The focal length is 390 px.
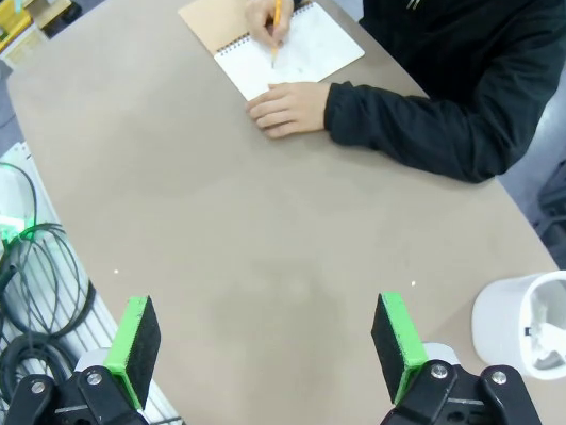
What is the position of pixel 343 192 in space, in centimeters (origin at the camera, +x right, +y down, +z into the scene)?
(8.5, -2.9, 54.6)

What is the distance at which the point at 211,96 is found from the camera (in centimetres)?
58.3

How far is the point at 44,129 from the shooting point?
1.903 feet

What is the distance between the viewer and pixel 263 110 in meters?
0.532

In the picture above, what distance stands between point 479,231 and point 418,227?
10.0 cm

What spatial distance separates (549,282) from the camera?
0.418 metres

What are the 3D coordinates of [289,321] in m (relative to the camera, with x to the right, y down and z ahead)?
(0.009, 0.146, 0.509)

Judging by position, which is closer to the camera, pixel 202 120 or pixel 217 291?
pixel 217 291

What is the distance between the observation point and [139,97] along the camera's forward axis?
0.587 meters

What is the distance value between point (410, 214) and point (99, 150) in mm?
489

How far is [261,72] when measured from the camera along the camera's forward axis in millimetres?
588

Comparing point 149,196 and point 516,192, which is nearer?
point 149,196

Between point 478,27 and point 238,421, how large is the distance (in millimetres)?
664

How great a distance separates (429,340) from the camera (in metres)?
0.497

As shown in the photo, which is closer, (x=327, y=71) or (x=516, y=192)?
(x=327, y=71)

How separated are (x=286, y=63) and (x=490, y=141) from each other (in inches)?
13.24

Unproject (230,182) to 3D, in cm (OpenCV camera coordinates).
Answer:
(-7.6, -4.3, 55.2)

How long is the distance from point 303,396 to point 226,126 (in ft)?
1.329

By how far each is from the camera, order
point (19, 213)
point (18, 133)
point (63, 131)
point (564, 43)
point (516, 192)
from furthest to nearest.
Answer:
point (18, 133), point (516, 192), point (19, 213), point (63, 131), point (564, 43)

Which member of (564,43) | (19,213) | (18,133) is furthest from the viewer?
(18,133)

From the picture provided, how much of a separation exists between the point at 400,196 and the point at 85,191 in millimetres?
480

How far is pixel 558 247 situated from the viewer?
1.069 metres

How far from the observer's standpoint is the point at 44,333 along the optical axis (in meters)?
0.637
